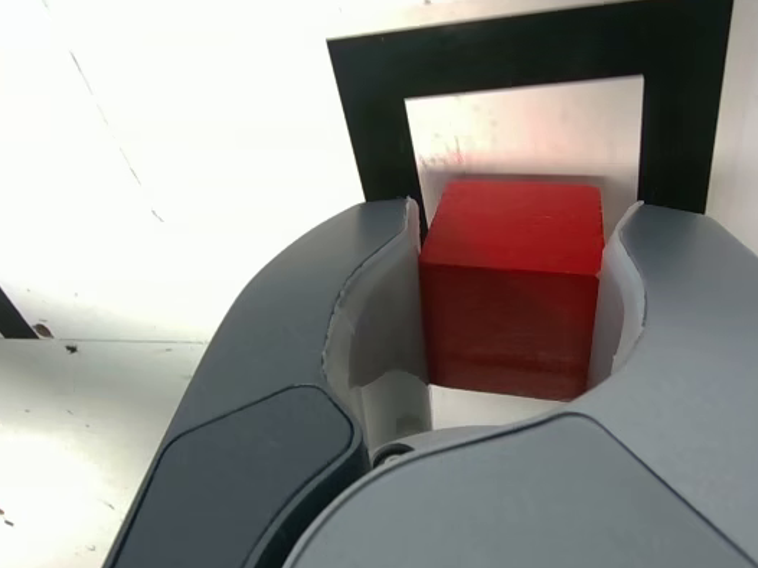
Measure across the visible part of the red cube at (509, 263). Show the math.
Actual size ~ 5.3 cm
Endpoints: (495, 393), (519, 181)
Size in the image = sqrt((519 - 495)**2 + (393 - 181)**2) = 213 px
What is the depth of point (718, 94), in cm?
13.7
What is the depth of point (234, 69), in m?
0.16
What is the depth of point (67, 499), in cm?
34.2
